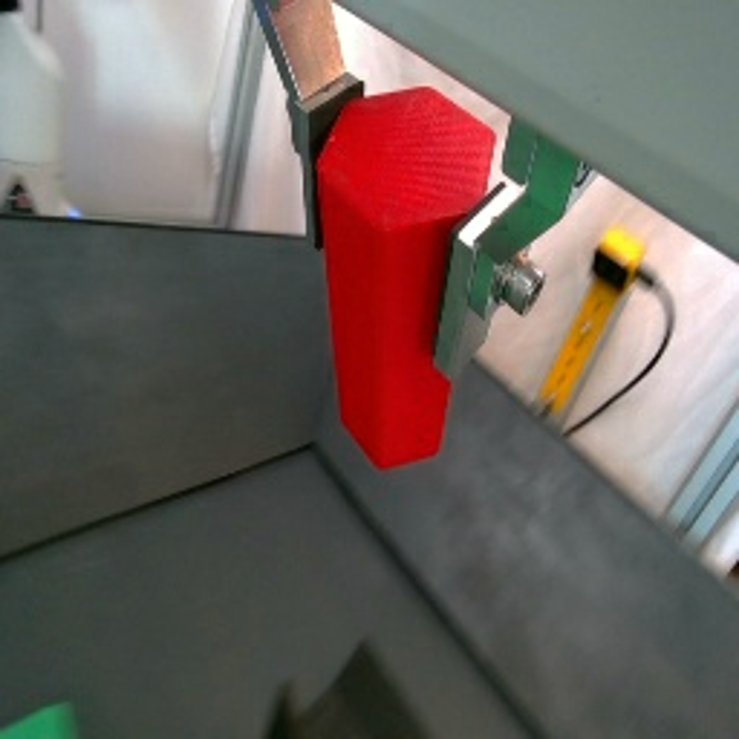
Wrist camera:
Prompt: Judge whether the spot at (33,408) lies more than 22 in away from the camera. Yes or no?
Response: no

Prompt: which is deeper the spot at (165,688) or the spot at (67,469)
Response: the spot at (67,469)

Prompt: What's the distance from my viewpoint to the spot at (267,163)?
Response: approximately 37.7 in

Prompt: Guess how far the spot at (578,558) is from the lens.
Response: approximately 18.3 in

